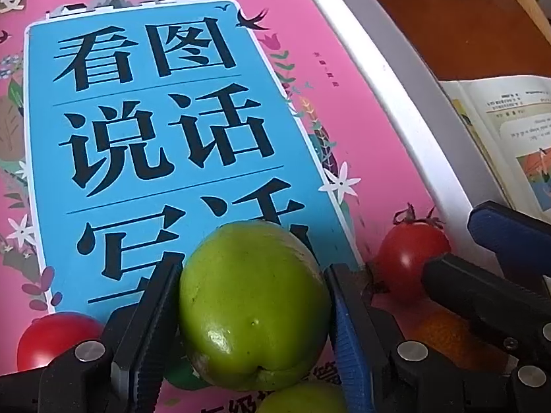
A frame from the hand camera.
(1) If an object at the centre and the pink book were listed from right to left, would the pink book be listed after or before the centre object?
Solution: after
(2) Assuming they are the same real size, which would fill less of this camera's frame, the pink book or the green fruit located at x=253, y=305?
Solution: the pink book
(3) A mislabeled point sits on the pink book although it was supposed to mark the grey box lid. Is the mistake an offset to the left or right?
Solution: left
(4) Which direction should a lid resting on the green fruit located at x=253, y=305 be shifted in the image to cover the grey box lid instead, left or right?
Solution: right
